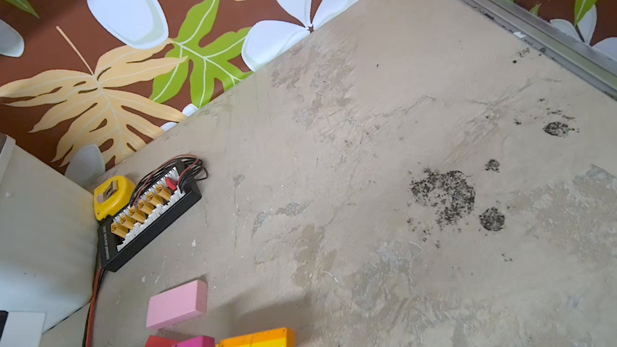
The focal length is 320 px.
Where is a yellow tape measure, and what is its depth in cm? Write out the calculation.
Pixel: (112, 196)
Opposite edges: (94, 209), (131, 181)
Apparent size = sqrt((131 - 94)^2 + (209 - 181)^2) = 46 px
Real size ≈ 6.0 cm
Distance from the camera = focal length * real size / apparent size = 320 * 6.0 / 46 = 41.7 cm
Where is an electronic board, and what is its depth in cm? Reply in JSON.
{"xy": [150, 214], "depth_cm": 39.1}
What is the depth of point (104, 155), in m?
0.53
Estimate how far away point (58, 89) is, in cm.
44.3
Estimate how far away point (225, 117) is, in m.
0.46
